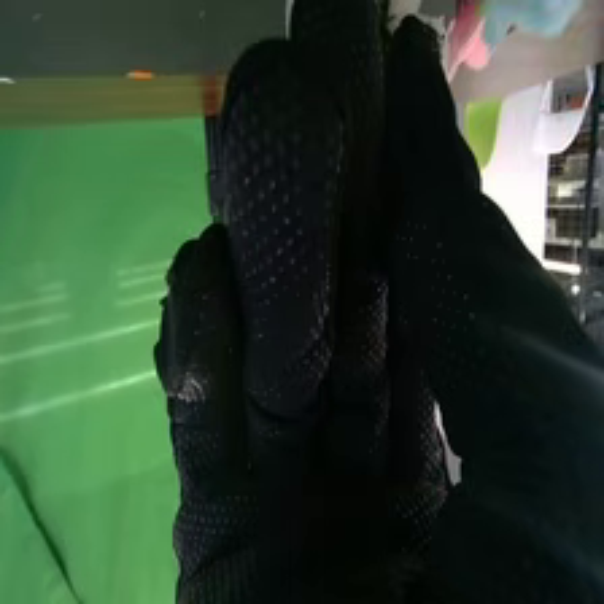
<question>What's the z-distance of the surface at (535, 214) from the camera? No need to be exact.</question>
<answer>2617 millimeters.</answer>
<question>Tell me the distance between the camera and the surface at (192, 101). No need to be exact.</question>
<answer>317 millimeters.</answer>
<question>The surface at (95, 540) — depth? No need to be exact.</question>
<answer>1210 millimeters.</answer>
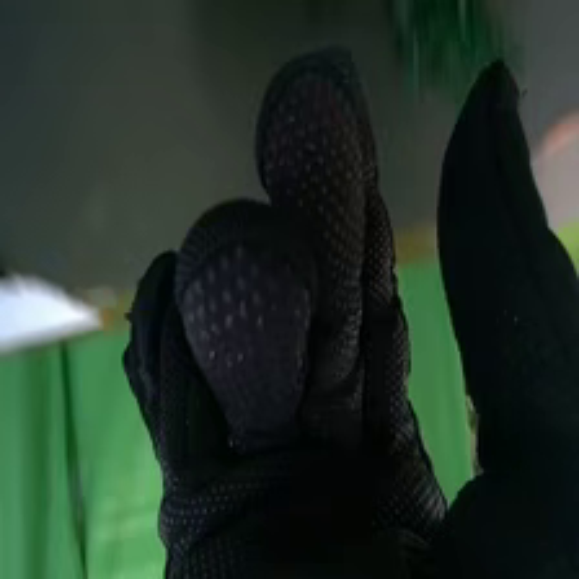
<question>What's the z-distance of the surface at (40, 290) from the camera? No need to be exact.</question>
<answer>259 millimeters.</answer>
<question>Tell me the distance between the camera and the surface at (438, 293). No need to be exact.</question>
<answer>1301 millimeters.</answer>
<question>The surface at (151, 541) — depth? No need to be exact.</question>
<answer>1180 millimeters.</answer>
